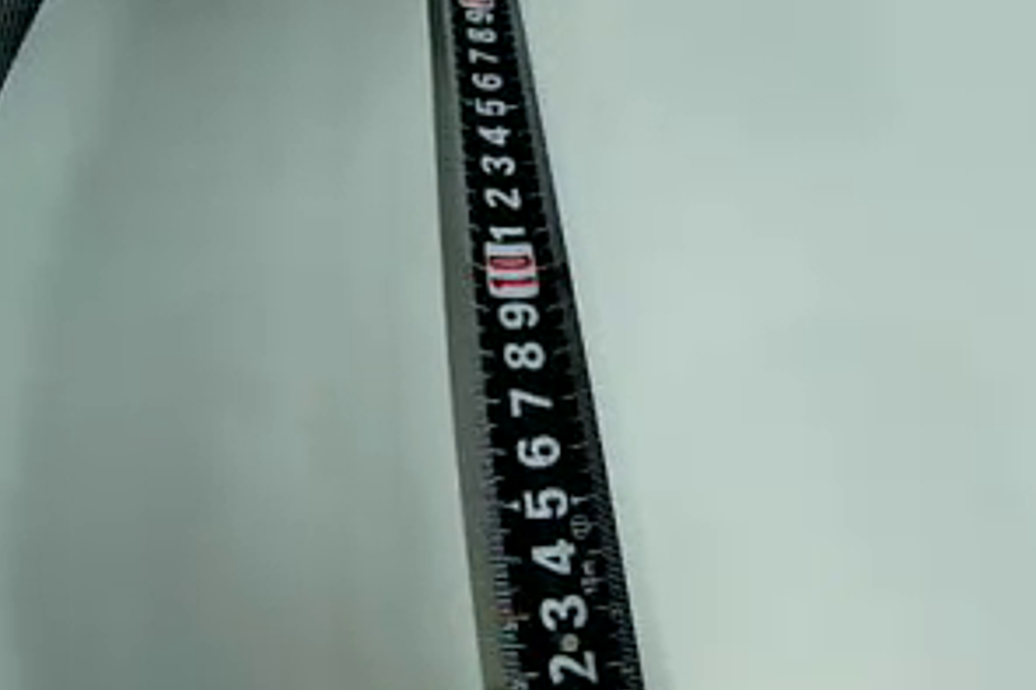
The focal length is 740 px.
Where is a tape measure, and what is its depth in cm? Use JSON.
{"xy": [540, 499], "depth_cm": 13.6}
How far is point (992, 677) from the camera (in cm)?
13.5
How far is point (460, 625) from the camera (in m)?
0.136
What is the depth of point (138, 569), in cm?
13.4
